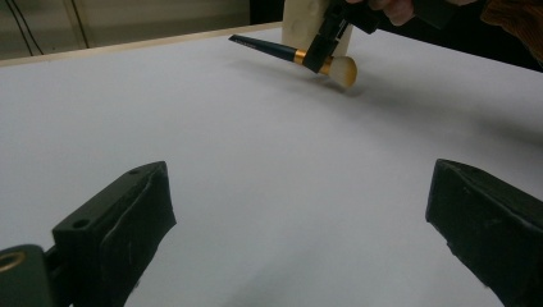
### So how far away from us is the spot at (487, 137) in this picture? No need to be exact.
about 29 cm

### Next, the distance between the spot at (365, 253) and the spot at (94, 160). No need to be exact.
about 20 cm

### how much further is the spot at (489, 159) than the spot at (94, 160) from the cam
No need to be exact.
about 4 cm

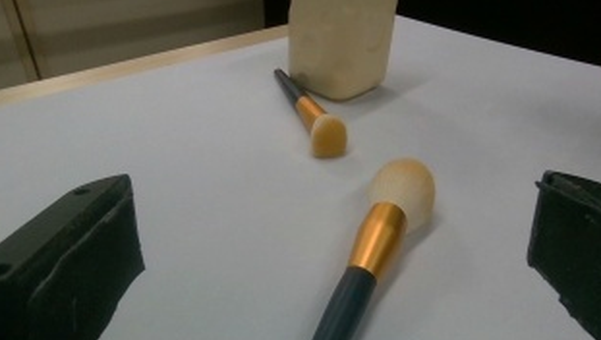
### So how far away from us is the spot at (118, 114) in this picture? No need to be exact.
about 37 cm

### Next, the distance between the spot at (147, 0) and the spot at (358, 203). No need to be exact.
about 149 cm

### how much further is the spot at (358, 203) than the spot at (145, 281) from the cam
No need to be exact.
about 6 cm

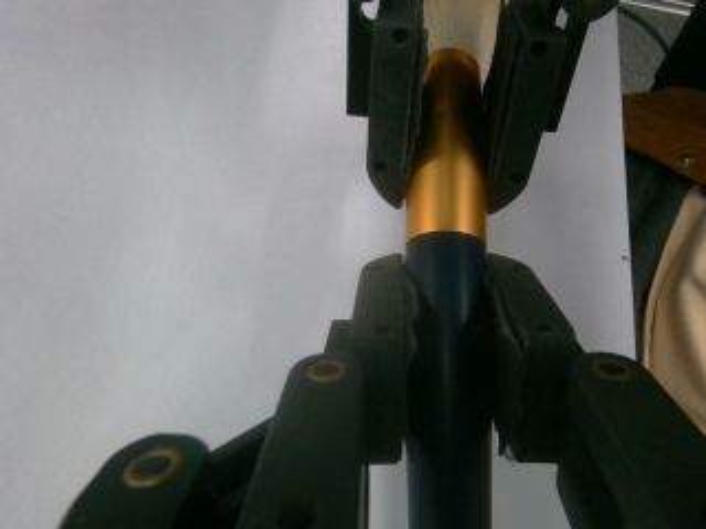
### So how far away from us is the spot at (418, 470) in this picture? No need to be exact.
about 8 cm

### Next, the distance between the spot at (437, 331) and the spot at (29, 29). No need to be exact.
about 19 cm

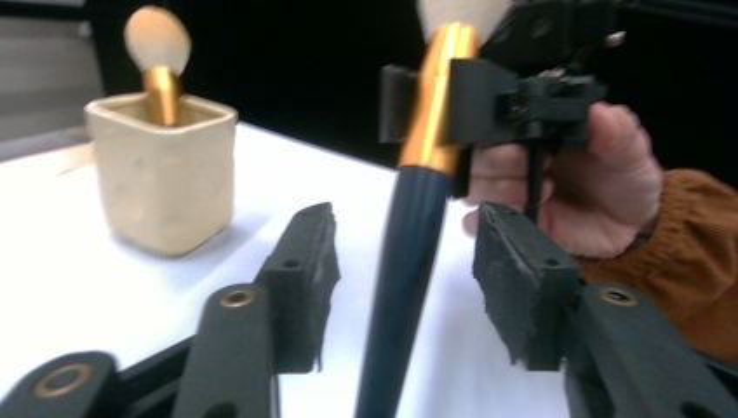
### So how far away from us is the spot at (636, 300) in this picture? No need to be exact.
about 6 cm

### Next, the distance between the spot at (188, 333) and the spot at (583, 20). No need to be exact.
about 29 cm

